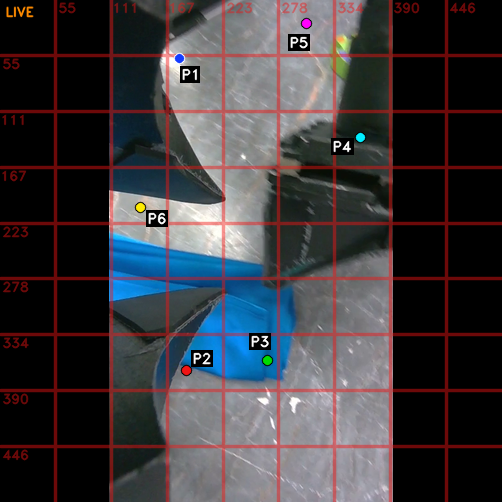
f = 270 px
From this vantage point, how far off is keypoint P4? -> 12 cm
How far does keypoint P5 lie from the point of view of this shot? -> 34 cm
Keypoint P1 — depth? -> 30 cm
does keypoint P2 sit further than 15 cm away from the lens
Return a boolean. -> true
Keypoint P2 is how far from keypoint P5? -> 42 cm
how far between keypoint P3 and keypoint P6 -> 17 cm
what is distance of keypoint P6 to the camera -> 25 cm
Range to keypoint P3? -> 22 cm
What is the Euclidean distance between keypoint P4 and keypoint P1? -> 27 cm
